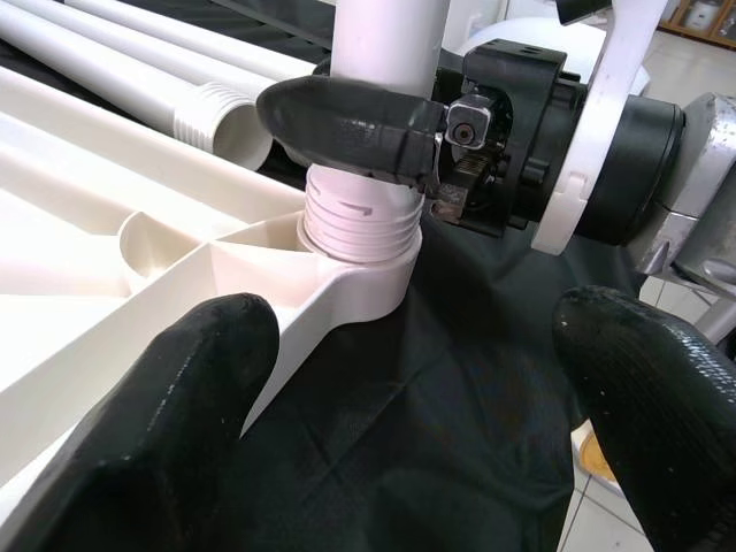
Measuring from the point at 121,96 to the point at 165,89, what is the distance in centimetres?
3.8

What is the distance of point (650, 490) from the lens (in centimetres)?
6.9

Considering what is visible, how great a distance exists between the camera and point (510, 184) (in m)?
0.153

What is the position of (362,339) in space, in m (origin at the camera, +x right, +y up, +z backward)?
(-0.005, -0.036, -0.254)

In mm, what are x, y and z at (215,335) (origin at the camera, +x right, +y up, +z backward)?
(-25, -10, -76)

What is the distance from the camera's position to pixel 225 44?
1.231 feet

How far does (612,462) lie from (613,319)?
0.025 m

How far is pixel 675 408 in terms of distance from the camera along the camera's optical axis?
0.064 meters

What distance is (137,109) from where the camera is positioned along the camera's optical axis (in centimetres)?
32.7

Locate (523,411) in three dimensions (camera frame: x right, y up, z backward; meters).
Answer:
(0.076, -0.069, -0.235)

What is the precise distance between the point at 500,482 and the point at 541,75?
167mm

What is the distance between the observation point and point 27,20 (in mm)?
375

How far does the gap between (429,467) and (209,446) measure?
0.516ft

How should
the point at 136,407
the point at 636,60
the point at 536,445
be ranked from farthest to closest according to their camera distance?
1. the point at 536,445
2. the point at 636,60
3. the point at 136,407

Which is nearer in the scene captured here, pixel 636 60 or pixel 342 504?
pixel 636 60

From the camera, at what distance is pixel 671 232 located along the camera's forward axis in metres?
0.138

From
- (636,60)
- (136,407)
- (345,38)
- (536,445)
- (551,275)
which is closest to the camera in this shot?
(136,407)

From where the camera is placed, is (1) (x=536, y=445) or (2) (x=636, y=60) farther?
(1) (x=536, y=445)

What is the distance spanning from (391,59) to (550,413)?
182mm

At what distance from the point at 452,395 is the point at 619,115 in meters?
0.151

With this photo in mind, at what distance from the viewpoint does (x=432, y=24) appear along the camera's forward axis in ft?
0.527

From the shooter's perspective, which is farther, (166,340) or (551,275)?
(551,275)

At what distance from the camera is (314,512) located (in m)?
0.186
